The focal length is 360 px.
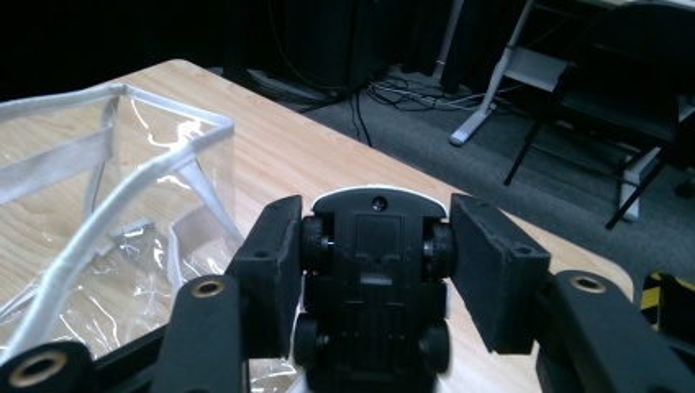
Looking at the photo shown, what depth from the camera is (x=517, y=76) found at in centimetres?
164.5

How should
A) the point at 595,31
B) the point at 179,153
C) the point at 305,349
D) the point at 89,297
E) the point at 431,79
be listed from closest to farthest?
the point at 305,349, the point at 179,153, the point at 89,297, the point at 595,31, the point at 431,79

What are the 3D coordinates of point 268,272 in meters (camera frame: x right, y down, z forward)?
(-0.016, 0.015, 0.070)

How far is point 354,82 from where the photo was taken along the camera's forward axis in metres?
1.752

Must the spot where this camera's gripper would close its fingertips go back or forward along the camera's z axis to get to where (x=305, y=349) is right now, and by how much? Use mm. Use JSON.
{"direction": "back", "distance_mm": 23}

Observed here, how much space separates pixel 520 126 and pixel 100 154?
1.937 m

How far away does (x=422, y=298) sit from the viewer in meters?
0.093

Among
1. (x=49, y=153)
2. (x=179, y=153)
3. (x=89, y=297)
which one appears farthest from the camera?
(x=89, y=297)

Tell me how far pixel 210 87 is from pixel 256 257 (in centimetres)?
60.8

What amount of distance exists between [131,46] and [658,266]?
210.1 cm

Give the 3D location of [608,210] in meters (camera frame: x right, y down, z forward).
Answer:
(1.079, 0.059, 1.457)

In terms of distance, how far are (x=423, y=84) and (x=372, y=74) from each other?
0.335 metres

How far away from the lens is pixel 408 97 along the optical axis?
6.366ft

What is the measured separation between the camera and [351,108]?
70.60 inches

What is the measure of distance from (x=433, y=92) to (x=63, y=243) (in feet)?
6.308

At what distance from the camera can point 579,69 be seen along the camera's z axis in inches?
49.37

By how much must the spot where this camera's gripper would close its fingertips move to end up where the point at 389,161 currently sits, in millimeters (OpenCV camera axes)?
(52, -57, 403)

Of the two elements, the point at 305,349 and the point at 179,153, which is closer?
the point at 305,349

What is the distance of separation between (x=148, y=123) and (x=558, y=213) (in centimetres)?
149.8

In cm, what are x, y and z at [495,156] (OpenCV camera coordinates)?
(68.6, -18.3, 163.9)

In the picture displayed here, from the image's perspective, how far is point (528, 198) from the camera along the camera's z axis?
1.454 meters

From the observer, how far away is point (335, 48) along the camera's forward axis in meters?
1.593

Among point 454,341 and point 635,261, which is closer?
point 454,341

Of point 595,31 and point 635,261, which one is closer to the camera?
point 595,31

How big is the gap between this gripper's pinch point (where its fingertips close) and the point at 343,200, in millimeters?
18

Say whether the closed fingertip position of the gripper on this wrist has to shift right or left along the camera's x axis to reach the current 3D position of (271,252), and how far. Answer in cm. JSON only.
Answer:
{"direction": "left", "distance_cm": 2.4}

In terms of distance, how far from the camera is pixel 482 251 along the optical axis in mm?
80
